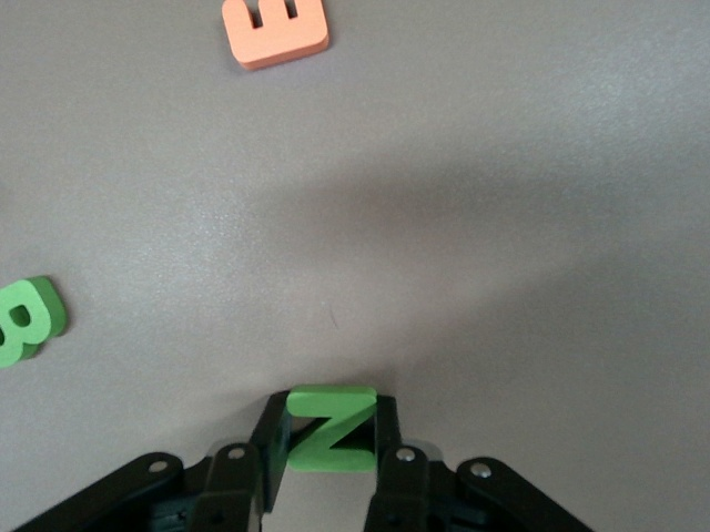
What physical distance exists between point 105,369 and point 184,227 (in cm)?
6.0

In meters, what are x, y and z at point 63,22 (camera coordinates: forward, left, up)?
(0.143, 0.099, 0.083)

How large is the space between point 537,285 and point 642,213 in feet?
0.14

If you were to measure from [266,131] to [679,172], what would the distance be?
14.3cm

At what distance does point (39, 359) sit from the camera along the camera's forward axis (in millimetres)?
156

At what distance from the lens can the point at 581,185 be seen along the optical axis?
0.15 metres

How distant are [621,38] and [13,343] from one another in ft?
0.76

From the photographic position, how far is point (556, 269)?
15.1 cm

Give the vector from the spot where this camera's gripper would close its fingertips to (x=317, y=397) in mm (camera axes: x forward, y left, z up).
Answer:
(-16, 4, 18)

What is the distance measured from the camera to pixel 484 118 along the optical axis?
5.72 inches

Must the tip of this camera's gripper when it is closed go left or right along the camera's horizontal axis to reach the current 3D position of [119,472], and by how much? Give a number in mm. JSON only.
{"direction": "left", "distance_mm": 49}

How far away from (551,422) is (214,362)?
12.5 centimetres

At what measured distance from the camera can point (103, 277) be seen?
0.500 feet

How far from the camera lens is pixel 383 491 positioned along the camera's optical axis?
3.73 inches

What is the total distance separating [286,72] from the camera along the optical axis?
0.474ft

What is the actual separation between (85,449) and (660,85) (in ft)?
0.79

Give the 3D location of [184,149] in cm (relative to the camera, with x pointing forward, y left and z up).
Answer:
(14.7, 6.0, 4.2)

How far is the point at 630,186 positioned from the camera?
0.15 metres

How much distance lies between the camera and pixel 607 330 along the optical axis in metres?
0.15

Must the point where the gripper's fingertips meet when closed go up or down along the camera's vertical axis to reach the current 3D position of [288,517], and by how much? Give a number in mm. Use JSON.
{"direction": "down", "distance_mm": 31}

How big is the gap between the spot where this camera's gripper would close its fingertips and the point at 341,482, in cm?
1.8

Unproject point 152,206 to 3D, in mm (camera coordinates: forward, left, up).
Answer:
(150, 72, 22)
